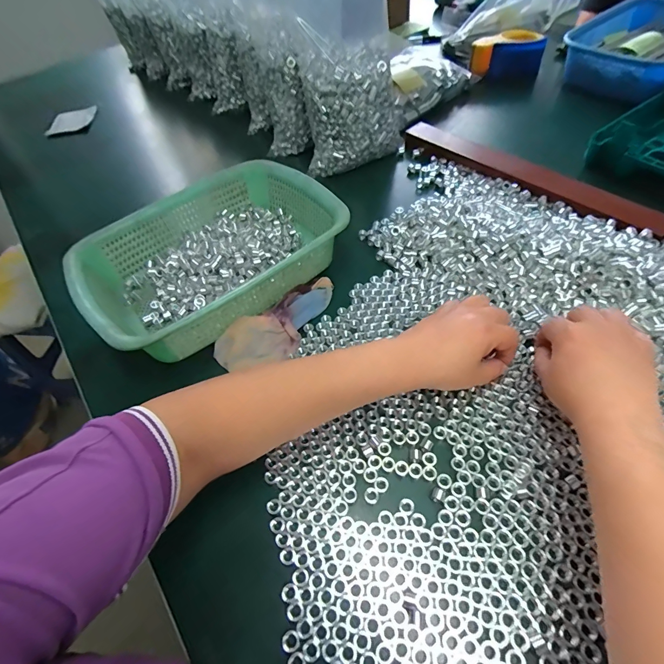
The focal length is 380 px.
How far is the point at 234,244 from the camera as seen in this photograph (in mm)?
481

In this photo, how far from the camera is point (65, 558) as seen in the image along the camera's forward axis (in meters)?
0.190

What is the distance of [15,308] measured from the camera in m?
1.006

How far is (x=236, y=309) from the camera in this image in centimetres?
40.0

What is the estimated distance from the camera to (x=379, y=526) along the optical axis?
30.9 cm

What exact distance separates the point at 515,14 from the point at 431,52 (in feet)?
0.604

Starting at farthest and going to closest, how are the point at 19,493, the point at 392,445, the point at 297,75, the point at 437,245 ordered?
the point at 297,75, the point at 437,245, the point at 392,445, the point at 19,493

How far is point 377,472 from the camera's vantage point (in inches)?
13.18

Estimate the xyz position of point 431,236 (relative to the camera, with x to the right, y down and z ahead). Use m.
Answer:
(0.127, -0.122, 0.486)

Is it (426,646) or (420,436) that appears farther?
(420,436)

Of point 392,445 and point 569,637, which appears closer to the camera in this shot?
point 569,637

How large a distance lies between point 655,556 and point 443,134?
626mm

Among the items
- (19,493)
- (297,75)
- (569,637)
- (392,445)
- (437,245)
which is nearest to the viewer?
(19,493)

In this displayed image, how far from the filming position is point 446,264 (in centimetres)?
46.9

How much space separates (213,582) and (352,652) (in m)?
0.113

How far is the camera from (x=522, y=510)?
306 mm

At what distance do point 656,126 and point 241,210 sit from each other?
0.664m

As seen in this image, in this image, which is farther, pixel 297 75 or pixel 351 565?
pixel 297 75

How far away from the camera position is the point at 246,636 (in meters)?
0.271

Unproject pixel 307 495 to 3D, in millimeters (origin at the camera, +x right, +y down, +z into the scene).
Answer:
(-21, 142, 331)

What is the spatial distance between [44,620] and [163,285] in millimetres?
368

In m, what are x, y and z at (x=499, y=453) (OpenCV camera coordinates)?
(0.147, 0.107, 0.335)

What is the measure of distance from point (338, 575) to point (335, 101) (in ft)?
1.833
